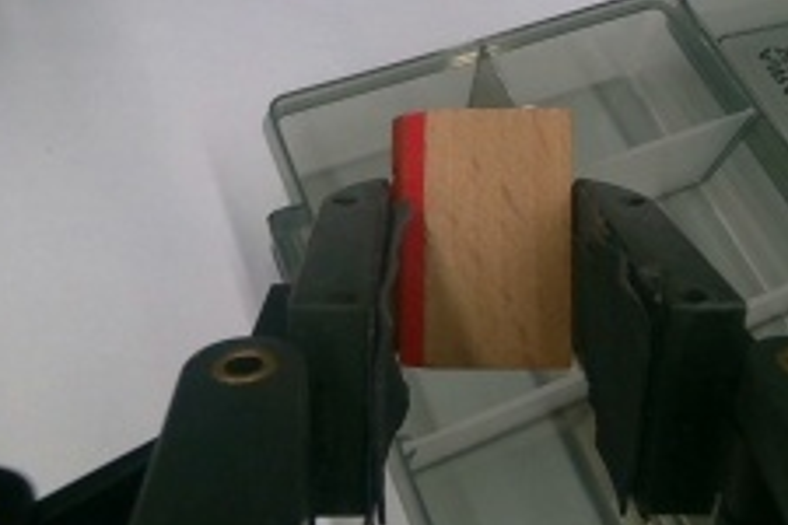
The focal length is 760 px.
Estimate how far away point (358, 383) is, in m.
0.07
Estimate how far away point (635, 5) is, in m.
0.23
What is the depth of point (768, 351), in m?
0.07
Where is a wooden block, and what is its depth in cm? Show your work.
Pixel: (481, 162)
Edges: (483, 110), (483, 365)
Size in pixels = 365 - 110 = 255 px
Actual size ≈ 3.1 cm
Depth = focal length × actual size / size in pixels = 760 × 3.1 / 255 = 9.2 cm
